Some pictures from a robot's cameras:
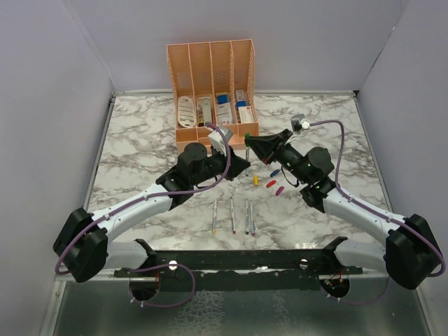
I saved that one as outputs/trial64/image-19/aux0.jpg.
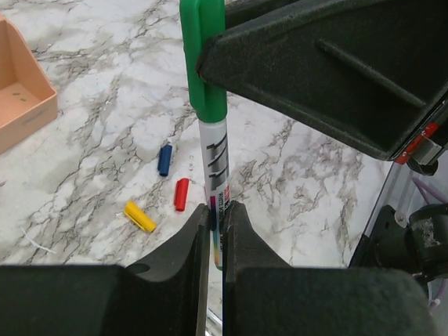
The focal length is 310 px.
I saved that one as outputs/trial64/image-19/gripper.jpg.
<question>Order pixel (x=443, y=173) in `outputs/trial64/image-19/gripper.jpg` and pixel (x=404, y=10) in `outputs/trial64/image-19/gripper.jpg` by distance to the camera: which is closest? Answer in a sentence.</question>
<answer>Measured from the camera, the closer of pixel (x=443, y=173) in `outputs/trial64/image-19/gripper.jpg` and pixel (x=404, y=10) in `outputs/trial64/image-19/gripper.jpg` is pixel (x=404, y=10) in `outputs/trial64/image-19/gripper.jpg`.</answer>
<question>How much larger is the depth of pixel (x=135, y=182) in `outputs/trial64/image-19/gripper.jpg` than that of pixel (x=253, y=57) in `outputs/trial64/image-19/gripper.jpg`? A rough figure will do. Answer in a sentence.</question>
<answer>From the viewpoint, pixel (x=135, y=182) in `outputs/trial64/image-19/gripper.jpg` is farther than pixel (x=253, y=57) in `outputs/trial64/image-19/gripper.jpg` by approximately 28 centimeters.</answer>
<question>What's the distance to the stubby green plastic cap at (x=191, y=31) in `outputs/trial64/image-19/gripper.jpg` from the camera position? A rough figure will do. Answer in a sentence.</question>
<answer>The z-distance from the camera to the stubby green plastic cap at (x=191, y=31) in `outputs/trial64/image-19/gripper.jpg` is 8 centimeters.</answer>
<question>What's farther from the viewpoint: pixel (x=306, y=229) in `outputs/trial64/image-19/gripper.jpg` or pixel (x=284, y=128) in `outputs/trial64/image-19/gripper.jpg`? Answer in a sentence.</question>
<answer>Given pixel (x=306, y=229) in `outputs/trial64/image-19/gripper.jpg` and pixel (x=284, y=128) in `outputs/trial64/image-19/gripper.jpg`, the farther one from the lens is pixel (x=284, y=128) in `outputs/trial64/image-19/gripper.jpg`.</answer>
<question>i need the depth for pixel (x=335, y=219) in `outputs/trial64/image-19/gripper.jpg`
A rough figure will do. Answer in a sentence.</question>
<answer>In camera coordinates, pixel (x=335, y=219) in `outputs/trial64/image-19/gripper.jpg` has a depth of 47 centimeters.</answer>
